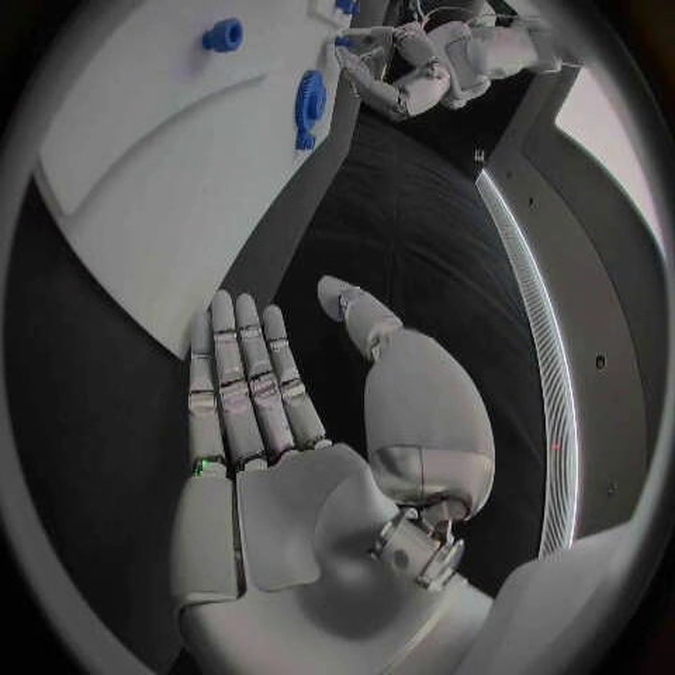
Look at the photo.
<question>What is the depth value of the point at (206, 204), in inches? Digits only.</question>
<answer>3.8</answer>
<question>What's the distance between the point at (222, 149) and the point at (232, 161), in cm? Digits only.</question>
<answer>1.5</answer>
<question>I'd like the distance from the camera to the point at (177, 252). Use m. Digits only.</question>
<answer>0.086</answer>
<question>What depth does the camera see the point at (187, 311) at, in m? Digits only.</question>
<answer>0.114</answer>
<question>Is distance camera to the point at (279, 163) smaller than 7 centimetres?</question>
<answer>no</answer>
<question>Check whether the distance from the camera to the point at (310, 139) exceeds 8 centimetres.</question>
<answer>yes</answer>
